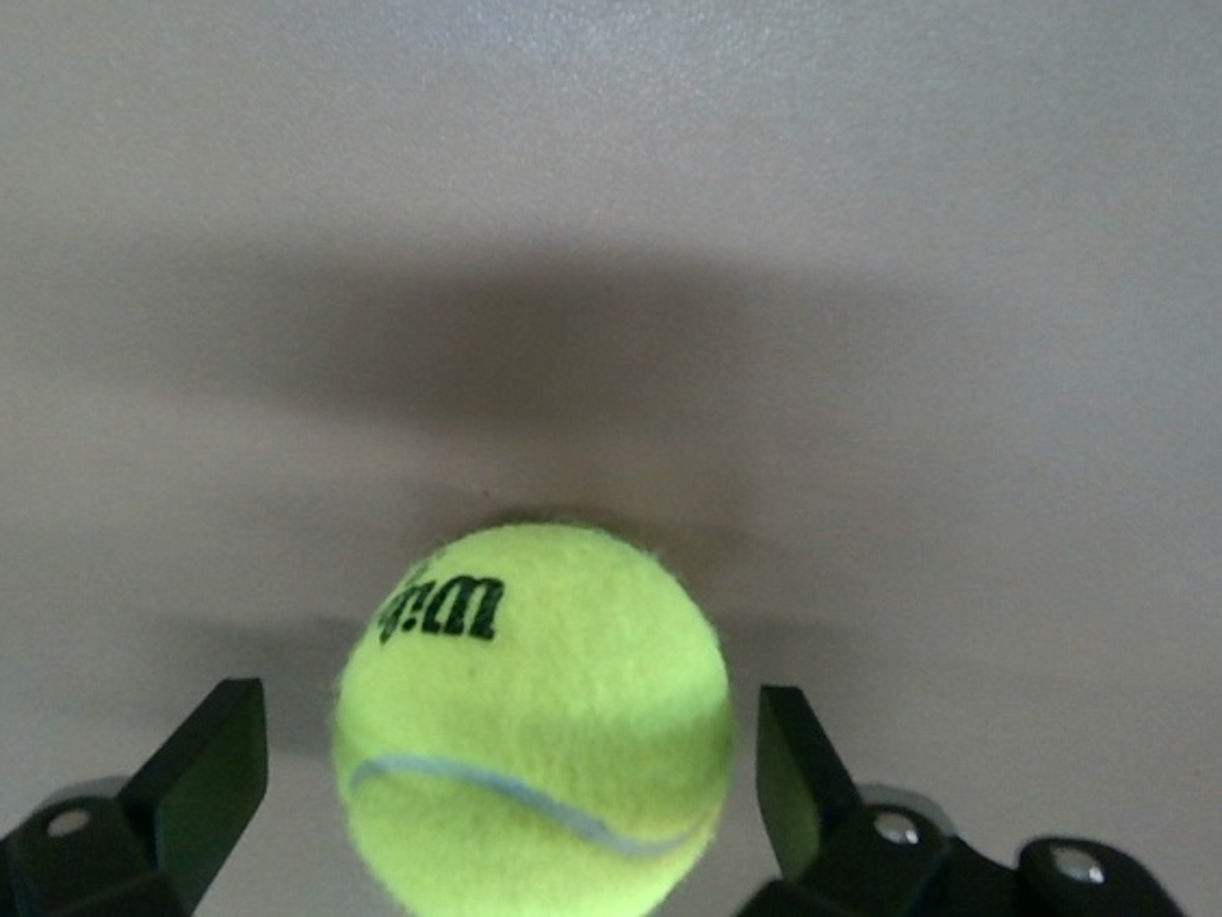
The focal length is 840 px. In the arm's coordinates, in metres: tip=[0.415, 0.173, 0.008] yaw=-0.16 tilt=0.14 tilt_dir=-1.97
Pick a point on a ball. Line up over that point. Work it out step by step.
Ball: pixel (531, 712)
Where the gripper would land: (520, 705)
Error right in the image ≈ 0.006 m
Error up in the image ≈ 0.028 m
Image right, in the arm's axes = (cos(yaw), sin(yaw)) = (cos(-0.16), sin(-0.16)) = (0.987, -0.159)
Image up, in the arm's axes = (-sin(yaw), cos(yaw)) = (0.159, 0.987)
Move = error right × image right + error up × image up = 0.006 × (0.987, -0.159) + 0.028 × (0.159, 0.987) = (0.010, 0.027) m
Target = tip + move = (0.415, 0.173) + (0.010, 0.027) = (0.425, 0.200) m
Distance to move = √(0.010² + 0.027²) = 0.029 m
Already lined up (within 0.02 m)? 0.029 ≥ 0.02, so no
